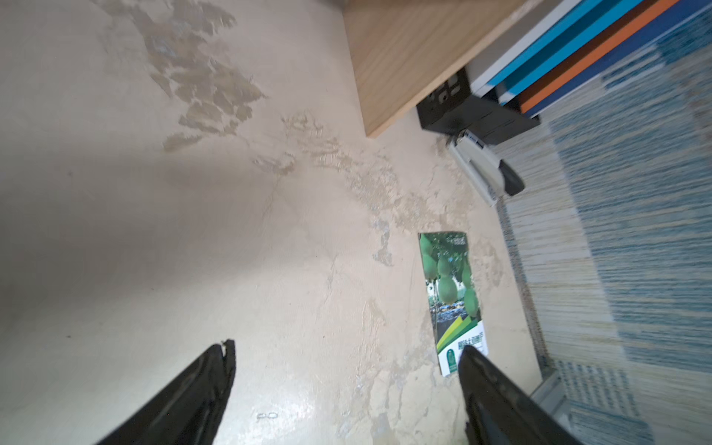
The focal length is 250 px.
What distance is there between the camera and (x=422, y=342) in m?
0.312

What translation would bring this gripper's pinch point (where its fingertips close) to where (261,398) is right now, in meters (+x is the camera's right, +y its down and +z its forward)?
(-0.068, 0.091, 0.111)

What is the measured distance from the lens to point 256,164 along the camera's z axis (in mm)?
253

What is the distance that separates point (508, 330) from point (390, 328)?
0.877ft

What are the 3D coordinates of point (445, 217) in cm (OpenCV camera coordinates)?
(16.3, 0.2, 40.0)

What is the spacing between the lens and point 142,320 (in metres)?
0.179

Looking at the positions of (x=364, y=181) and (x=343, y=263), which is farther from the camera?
(x=364, y=181)

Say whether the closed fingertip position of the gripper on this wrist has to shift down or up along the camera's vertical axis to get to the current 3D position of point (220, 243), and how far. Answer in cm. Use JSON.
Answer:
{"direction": "up", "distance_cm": 2.9}

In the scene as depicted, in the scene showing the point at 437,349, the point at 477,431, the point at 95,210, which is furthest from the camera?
the point at 437,349

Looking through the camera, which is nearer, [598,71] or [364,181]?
[364,181]

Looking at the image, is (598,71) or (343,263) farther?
(598,71)

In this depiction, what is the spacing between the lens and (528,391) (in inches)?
16.10

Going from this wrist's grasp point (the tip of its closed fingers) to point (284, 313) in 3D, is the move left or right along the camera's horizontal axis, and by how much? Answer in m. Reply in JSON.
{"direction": "left", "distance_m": 0.056}

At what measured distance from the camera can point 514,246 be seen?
520 millimetres

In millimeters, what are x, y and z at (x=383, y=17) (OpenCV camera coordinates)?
(49, -236, 315)

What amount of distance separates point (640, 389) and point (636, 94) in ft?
1.391

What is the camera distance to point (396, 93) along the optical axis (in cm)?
29.9

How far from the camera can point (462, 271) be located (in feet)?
1.261

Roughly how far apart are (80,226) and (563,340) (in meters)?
0.691

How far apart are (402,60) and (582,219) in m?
0.417

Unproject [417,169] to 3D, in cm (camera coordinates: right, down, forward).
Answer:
(11.4, -6.9, 38.9)

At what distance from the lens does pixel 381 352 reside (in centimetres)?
27.6

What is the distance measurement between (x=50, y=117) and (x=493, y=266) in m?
0.563

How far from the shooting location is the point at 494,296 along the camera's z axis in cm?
42.2

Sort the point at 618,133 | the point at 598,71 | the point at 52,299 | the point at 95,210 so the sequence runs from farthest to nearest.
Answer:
the point at 618,133 → the point at 598,71 → the point at 95,210 → the point at 52,299

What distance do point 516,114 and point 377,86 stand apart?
27.4cm

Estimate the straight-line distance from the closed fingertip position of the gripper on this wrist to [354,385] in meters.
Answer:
0.191
